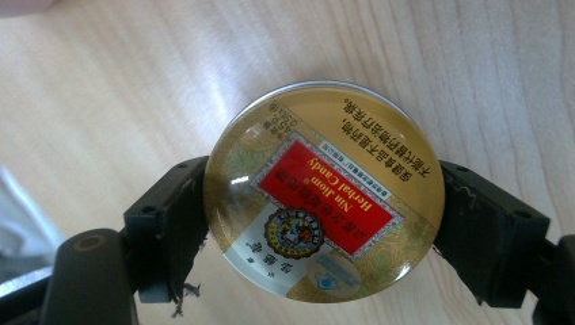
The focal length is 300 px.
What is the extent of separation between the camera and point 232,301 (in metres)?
0.166

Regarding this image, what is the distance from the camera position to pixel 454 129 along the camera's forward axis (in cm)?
11.3

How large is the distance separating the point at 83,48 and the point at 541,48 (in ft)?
0.548

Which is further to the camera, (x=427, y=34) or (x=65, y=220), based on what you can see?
(x=65, y=220)

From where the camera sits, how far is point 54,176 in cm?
14.3

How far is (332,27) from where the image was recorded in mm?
103

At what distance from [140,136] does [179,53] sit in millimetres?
42

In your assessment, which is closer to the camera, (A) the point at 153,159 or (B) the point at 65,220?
(A) the point at 153,159

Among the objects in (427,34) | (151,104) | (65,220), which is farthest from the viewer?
(65,220)

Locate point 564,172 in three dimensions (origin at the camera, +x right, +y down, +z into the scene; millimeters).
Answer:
(109, 4, 114)

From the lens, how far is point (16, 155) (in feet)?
0.457

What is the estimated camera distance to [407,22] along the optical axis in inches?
3.93

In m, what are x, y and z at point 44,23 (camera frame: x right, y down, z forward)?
(-0.094, -0.054, 0.113)

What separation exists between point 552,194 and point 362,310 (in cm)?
10.2

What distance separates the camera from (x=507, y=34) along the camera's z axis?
98 millimetres

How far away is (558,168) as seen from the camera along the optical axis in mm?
114

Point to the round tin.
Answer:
(324, 190)

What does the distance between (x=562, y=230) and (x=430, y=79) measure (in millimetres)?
90
